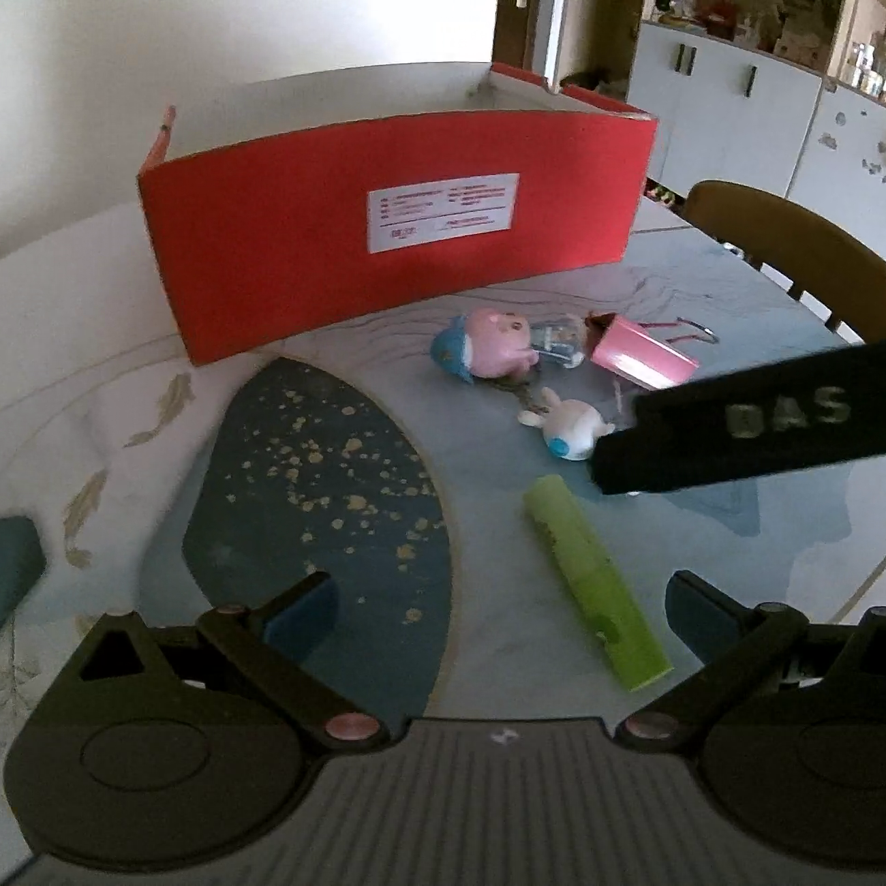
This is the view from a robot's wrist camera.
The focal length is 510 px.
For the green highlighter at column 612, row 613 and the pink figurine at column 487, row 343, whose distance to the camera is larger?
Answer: The pink figurine.
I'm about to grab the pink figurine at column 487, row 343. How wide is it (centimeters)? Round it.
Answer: Around 4 centimeters.
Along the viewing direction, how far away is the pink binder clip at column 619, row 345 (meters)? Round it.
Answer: Around 0.22 meters.
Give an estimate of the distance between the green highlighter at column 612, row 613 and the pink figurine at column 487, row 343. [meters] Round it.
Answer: Around 0.12 meters.
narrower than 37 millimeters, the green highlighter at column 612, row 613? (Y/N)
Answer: Y.
